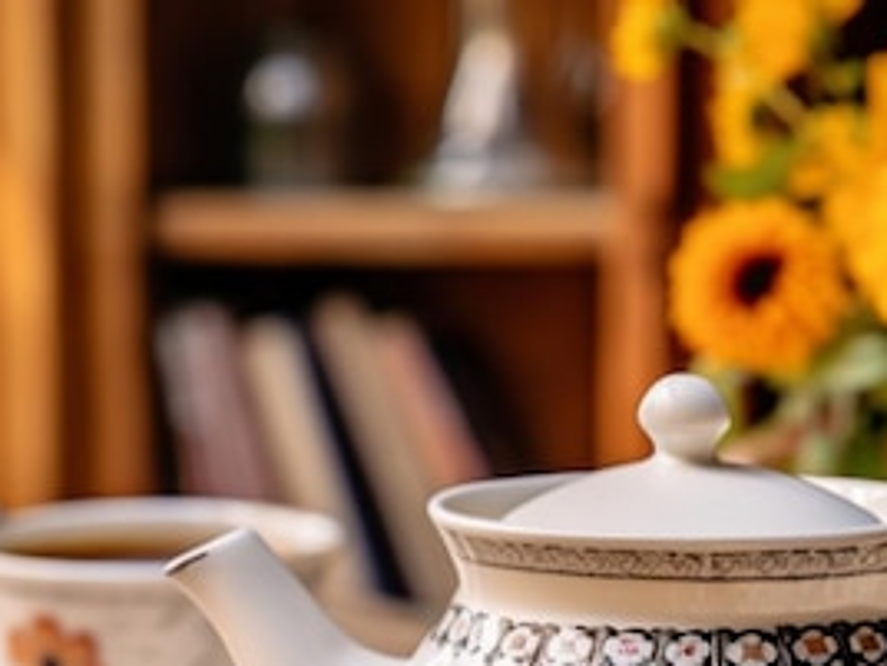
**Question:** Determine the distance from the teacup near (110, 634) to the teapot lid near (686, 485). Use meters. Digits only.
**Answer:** 0.303

